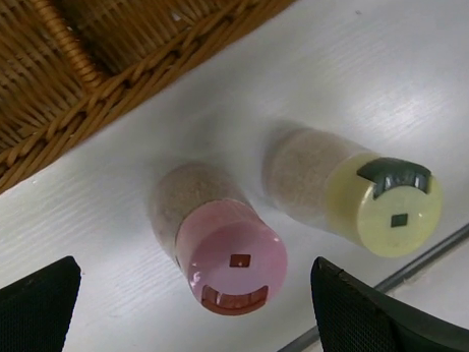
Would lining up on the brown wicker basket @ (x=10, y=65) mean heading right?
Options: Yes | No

No

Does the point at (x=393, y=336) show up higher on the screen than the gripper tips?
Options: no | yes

no

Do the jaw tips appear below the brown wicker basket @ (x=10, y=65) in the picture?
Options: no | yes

yes

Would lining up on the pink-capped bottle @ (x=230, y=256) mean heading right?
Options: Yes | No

Yes

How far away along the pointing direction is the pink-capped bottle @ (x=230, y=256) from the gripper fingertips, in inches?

0.6 in

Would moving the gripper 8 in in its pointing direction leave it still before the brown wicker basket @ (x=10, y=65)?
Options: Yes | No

No

